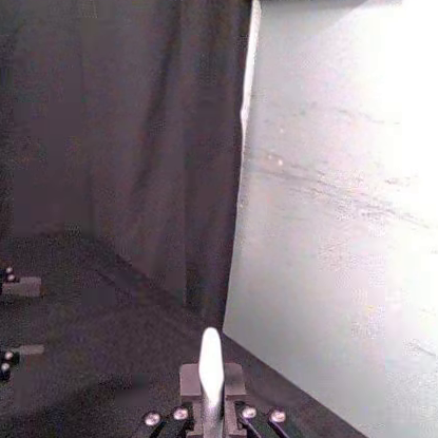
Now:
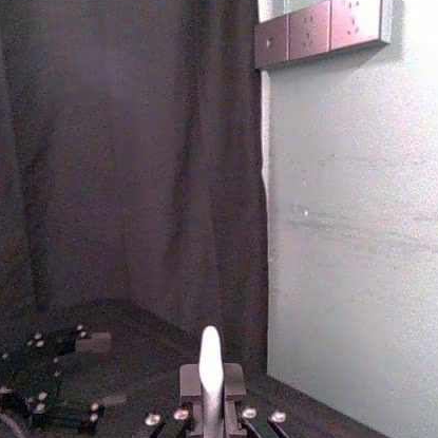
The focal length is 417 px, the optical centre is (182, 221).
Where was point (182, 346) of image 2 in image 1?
[135, 288]
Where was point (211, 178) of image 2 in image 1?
[186, 115]
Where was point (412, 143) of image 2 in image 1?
[396, 100]
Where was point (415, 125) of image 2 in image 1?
[402, 81]
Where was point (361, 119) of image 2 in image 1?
[349, 68]
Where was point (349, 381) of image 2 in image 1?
[300, 330]
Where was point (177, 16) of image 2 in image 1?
out of view
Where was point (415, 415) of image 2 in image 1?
[354, 368]
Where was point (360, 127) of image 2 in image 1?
[346, 76]
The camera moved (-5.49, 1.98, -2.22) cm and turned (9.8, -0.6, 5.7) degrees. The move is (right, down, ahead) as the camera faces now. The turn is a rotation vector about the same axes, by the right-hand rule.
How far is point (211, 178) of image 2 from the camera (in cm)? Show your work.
In image 1: (186, 115)
Lens distortion: small
With the camera's turn undone = (186, 115) rotated by (-9.8, 0.6, -5.7) degrees = (183, 188)
Parallax in x = 183 − 211 = -28 px
Pixels from centre = 183 − 182 = 1 px
Depth = (focal length × move right − pixels from centre × move ahead) / parallax = (417 × (-5.49) − 1 × (-2.22)) / (-28) = (-2289.33 − (-2.22)) / (-28) = -2287.11 / (-28) = 81.7 cm
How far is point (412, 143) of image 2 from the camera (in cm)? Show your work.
In image 1: (396, 100)
Lens distortion: small
With the camera's turn undone = (396, 100) rotated by (-9.8, 0.6, -5.7) degrees = (384, 154)
Parallax in x = 384 − 412 = -28 px
Pixels from centre = 384 − 182 = 202 px
Depth = (focal length × move right − pixels from centre × move ahead) / parallax = (417 × (-5.49) − 202 × (-2.22)) / (-28) = (-2289.33 − (-448.44)) / (-28) = -1840.89 / (-28) = 65.7 cm
